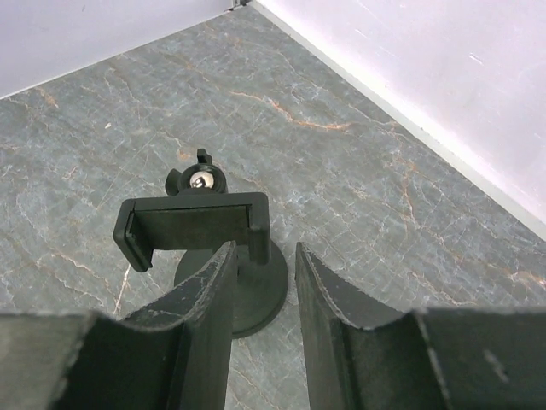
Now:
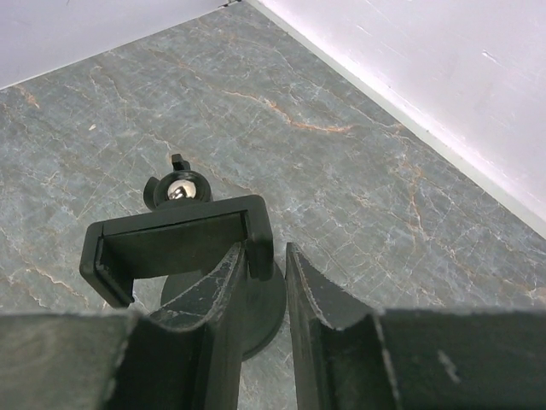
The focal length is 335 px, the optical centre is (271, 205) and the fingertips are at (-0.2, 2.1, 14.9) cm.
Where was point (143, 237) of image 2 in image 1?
[166, 215]
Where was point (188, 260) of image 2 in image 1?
[201, 240]
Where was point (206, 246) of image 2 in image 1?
[216, 230]
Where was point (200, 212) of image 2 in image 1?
[213, 201]
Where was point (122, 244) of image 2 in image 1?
[148, 219]
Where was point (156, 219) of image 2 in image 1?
[177, 203]
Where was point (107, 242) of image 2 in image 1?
[136, 216]
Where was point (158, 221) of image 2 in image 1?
[179, 204]
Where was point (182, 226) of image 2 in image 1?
[198, 211]
